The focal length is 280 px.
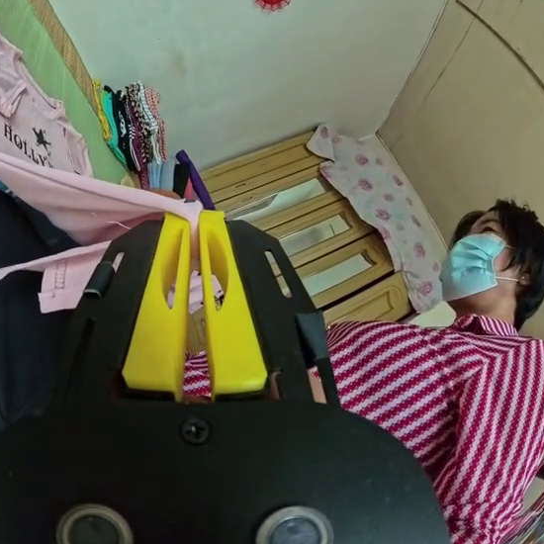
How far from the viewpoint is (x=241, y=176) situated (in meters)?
2.161

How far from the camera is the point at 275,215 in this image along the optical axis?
7.092ft

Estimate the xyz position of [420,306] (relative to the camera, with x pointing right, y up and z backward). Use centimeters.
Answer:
(116.3, -29.2, -207.2)

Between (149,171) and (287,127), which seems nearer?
(149,171)

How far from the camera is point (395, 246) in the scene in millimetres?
2036

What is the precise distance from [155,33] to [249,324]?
1445 millimetres

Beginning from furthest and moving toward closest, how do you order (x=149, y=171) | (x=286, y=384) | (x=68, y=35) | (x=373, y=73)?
(x=373, y=73), (x=149, y=171), (x=68, y=35), (x=286, y=384)

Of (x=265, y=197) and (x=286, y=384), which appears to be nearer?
(x=286, y=384)

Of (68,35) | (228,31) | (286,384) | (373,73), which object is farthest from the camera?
(373,73)

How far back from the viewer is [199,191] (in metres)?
1.705

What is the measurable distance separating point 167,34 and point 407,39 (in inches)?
77.30

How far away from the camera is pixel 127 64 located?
0.961 m

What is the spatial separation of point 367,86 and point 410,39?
0.596 m

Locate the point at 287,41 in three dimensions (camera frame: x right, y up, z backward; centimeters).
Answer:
(17.6, 132.9, -129.6)

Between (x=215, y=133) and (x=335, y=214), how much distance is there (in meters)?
1.135

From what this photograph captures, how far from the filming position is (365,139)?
308.9 centimetres

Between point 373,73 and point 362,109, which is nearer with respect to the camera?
point 373,73

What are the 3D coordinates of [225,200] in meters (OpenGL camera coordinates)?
(-0.356, 0.557, -2.100)

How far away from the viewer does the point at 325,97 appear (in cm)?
201.6

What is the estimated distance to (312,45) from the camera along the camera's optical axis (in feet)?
4.622

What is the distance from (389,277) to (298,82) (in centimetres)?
155.9

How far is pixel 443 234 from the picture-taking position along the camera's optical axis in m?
2.938

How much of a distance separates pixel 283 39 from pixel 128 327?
180.7 cm
